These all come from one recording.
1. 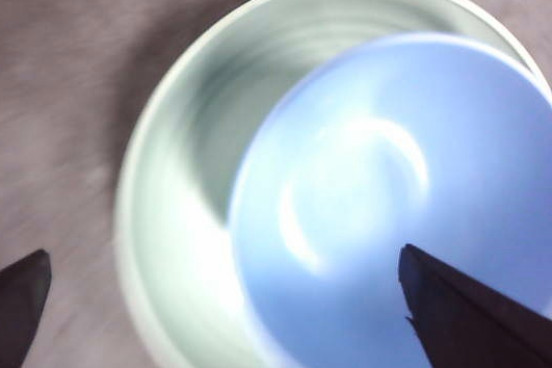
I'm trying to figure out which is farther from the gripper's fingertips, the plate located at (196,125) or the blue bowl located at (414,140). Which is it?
The blue bowl.
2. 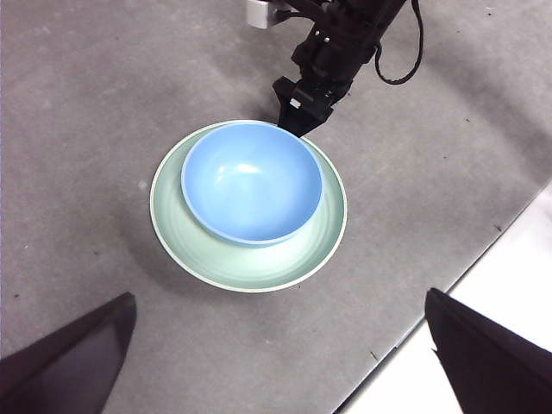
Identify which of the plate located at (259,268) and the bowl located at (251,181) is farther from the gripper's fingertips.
The bowl.
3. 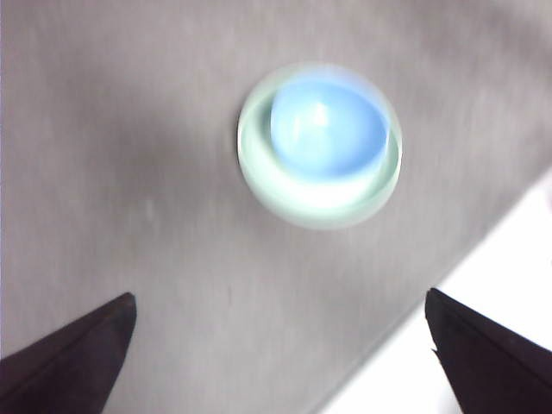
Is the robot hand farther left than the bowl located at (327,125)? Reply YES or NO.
YES.
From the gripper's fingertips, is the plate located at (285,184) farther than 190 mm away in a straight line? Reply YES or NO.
YES.
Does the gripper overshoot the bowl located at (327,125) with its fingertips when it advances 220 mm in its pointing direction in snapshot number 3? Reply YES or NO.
NO.
